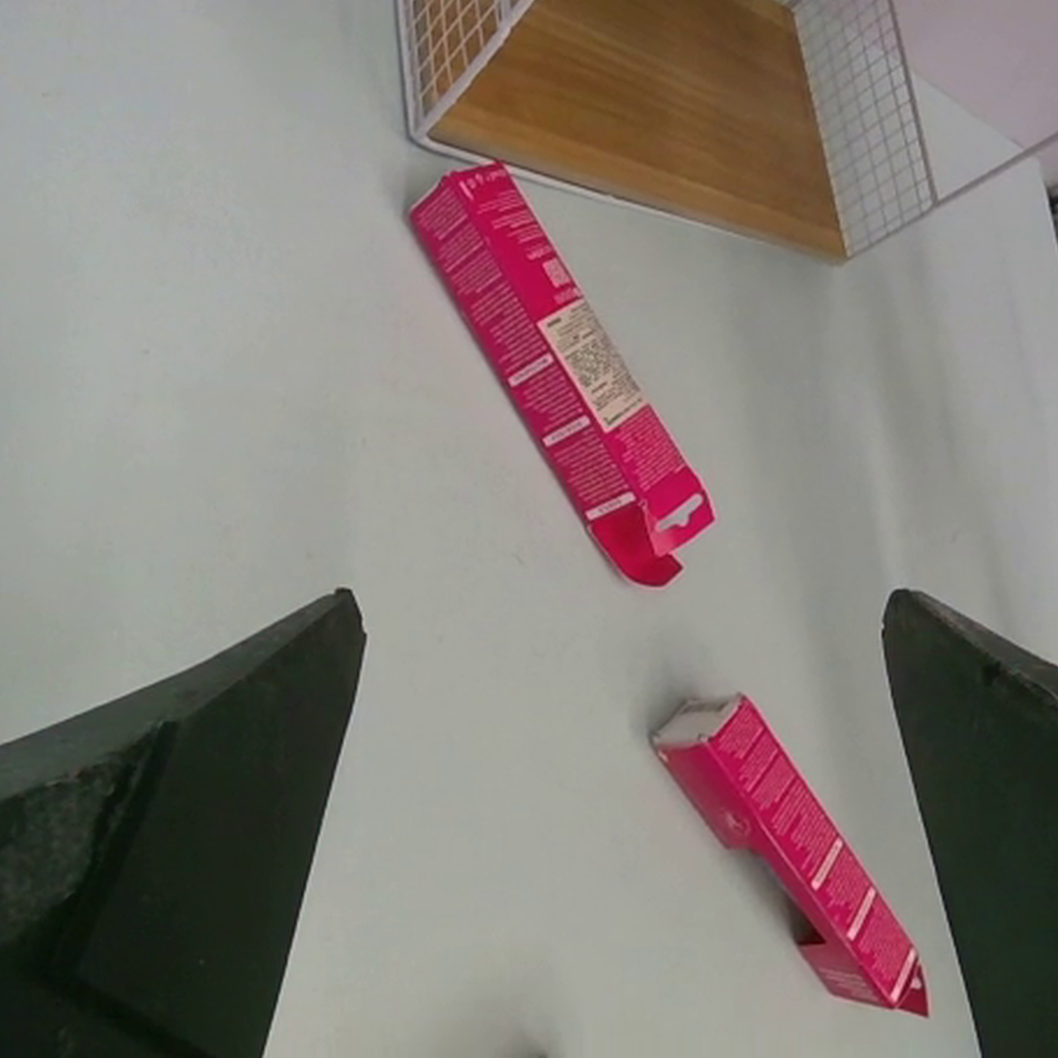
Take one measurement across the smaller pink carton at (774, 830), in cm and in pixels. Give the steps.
Actual size ≈ 16.5 cm
Endpoints: (688, 703), (895, 1009)
Size in the image = √((895 − 688)² + (1009 − 703)²) = 369 px
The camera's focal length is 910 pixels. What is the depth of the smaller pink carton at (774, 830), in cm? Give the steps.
Depth = focal length × actual size ÷ size in the image = 910 × 16.5 ÷ 369 = 40.7 cm
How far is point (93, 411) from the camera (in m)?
0.294
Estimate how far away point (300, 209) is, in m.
0.358
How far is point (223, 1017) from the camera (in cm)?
10.1
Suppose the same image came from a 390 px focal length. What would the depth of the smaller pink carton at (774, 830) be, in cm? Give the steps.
Depth = focal length × actual size ÷ size in the image = 390 × 16.5 ÷ 369 = 17.4 cm
